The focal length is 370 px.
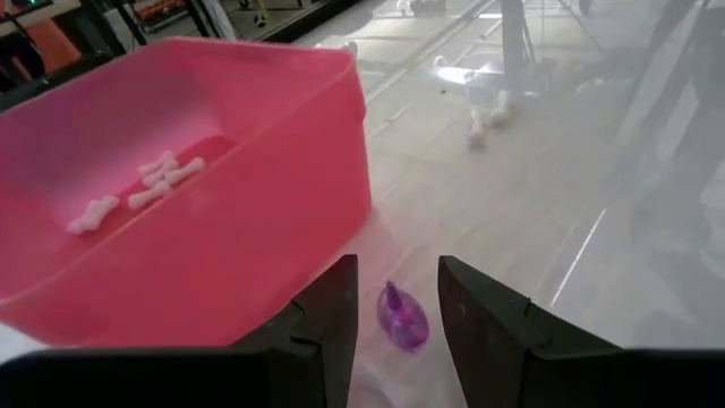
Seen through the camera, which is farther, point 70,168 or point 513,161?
point 70,168

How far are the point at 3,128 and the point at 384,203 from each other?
0.204 meters

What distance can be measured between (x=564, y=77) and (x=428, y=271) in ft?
0.501

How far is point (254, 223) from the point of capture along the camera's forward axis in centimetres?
11.4

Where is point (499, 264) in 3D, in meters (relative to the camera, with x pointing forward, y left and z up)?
(0.132, -0.048, -0.021)

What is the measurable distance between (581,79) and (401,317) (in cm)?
17.4

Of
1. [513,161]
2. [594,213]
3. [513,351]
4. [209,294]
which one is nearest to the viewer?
[513,351]

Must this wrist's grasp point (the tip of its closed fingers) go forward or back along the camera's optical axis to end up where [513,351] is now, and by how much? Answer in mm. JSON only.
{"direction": "back", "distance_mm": 47}

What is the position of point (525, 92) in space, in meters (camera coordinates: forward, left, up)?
(0.209, -0.091, 0.066)

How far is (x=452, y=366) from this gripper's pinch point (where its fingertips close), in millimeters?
33

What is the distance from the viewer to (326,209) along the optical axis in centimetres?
13.9

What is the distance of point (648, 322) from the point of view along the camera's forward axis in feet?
0.346

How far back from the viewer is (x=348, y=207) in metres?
0.150

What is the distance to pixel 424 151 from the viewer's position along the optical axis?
7.55 inches

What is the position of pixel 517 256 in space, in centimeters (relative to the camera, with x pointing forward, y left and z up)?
(13.2, -5.5, -1.8)

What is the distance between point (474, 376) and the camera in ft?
0.262

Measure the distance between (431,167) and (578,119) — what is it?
0.251ft

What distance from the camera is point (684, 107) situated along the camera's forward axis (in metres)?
0.168

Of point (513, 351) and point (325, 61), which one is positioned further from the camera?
point (325, 61)

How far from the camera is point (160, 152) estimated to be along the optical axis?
0.246m

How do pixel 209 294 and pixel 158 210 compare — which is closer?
pixel 158 210

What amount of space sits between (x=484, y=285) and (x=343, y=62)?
0.093 meters

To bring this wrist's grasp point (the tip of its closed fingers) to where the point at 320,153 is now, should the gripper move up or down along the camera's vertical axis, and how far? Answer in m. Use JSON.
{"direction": "up", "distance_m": 0.037}

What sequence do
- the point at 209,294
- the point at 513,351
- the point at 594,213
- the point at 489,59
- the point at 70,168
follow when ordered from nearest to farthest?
the point at 513,351 < the point at 209,294 < the point at 594,213 < the point at 70,168 < the point at 489,59

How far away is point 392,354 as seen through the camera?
11.8 cm

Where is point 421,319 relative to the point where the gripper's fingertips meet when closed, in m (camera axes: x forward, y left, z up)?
(0.012, -0.009, -0.018)
